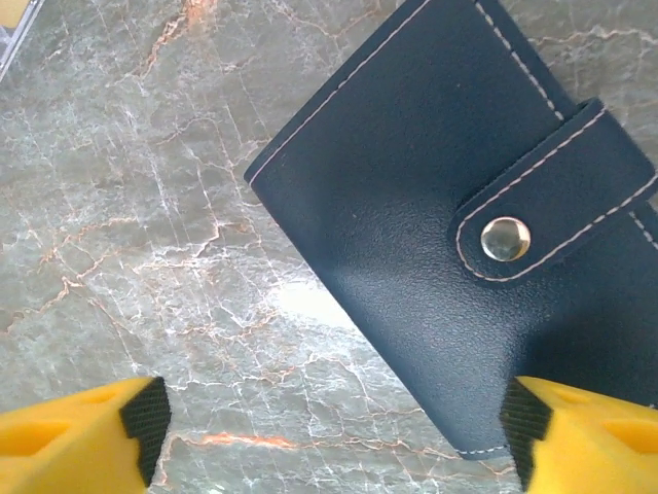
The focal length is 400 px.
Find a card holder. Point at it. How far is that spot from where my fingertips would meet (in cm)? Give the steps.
Where the fingertips would meet: at (334, 394), depth ≈ 9.3 cm
Card holder: at (411, 206), depth ≈ 9.5 cm
Ahead = object depth - fingertip depth = 9.5 - 9.3 = 0.2 cm
Right of the fingertips ≈ 1.8 cm
Down from the fingertips ≈ -4.4 cm
Straight-line distance = √(ahead² + right² + down²) = √(0.2² + 1.8² + (-4.4)²) = 4.8 cm
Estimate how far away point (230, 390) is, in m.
0.173
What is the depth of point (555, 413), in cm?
7.2
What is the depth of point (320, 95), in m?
0.094
